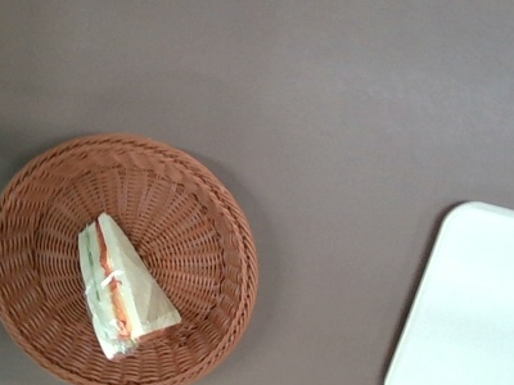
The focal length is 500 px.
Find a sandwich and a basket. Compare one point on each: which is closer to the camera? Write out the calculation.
Sandwich: at (121, 288), depth ~ 49.6 cm
Basket: at (199, 195), depth ~ 54.6 cm
Comparison: 49.6 < 54.6
Closer to the camera: sandwich
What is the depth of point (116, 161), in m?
0.537
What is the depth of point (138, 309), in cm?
48.6
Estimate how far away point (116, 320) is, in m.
0.485
